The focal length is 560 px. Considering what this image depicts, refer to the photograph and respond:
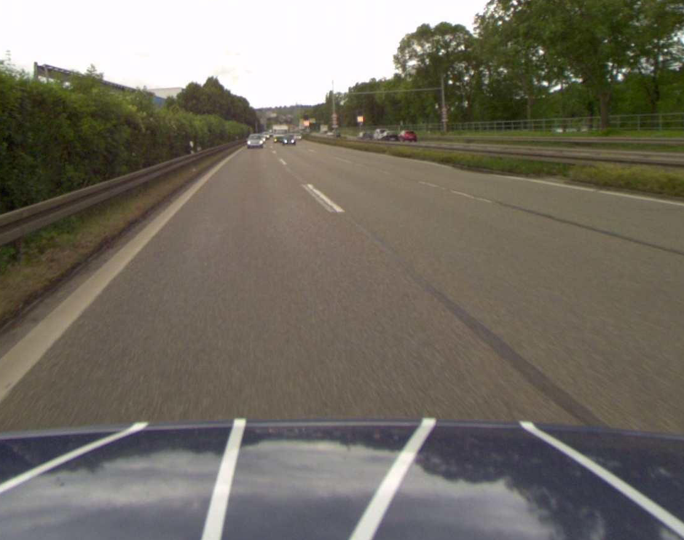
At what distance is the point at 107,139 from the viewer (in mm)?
11006

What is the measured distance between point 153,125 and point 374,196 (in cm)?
743

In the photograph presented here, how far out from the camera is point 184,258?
7594 millimetres

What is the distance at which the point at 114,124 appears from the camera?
11.6 meters

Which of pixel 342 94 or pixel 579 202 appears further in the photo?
pixel 342 94

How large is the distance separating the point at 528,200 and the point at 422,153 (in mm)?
16950

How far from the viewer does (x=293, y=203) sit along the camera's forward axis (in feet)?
43.9

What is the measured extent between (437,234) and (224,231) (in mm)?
3524

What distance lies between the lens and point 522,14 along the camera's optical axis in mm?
39193

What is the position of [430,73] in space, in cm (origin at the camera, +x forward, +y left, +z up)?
(7351, -1143, 2598)

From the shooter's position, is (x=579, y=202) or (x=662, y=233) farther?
(x=579, y=202)

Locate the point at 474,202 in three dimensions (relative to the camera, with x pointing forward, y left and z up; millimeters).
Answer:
(13574, -2917, 1639)

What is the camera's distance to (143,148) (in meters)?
15.8

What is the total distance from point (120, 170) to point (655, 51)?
1385 inches

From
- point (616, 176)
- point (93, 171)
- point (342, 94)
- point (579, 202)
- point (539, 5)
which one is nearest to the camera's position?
point (93, 171)

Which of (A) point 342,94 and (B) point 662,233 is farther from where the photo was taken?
(A) point 342,94

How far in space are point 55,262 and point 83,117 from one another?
15.2 ft

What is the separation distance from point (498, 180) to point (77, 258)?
50.2 feet

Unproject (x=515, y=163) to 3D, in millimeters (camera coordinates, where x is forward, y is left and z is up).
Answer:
(20897, -5940, 3907)

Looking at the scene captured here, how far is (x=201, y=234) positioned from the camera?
30.8ft

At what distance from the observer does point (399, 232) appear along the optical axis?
961 centimetres

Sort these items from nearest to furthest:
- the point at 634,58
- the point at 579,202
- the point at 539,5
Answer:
1. the point at 579,202
2. the point at 539,5
3. the point at 634,58

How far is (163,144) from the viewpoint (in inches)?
709
